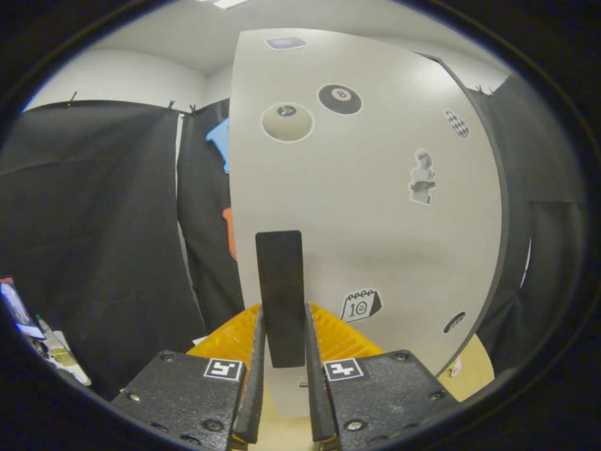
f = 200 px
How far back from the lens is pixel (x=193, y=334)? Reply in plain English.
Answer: The range from the camera to pixel (x=193, y=334) is 40.6 inches.
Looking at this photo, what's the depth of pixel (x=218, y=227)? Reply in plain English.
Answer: Pixel (x=218, y=227) lies at roughly 42.0 inches from the camera.
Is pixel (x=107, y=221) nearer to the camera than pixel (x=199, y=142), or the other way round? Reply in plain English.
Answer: Between pixel (x=199, y=142) and pixel (x=107, y=221), the one more in the foreground is pixel (x=107, y=221).
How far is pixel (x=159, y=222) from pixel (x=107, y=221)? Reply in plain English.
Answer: Taking depth into account, pixel (x=159, y=222) and pixel (x=107, y=221) are 13.3 inches apart.
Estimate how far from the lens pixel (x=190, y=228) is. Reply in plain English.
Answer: The camera sees pixel (x=190, y=228) at a depth of 43.5 inches.
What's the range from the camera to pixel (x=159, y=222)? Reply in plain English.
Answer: Pixel (x=159, y=222) has a depth from the camera of 39.3 inches.
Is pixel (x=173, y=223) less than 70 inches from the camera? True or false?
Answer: True.
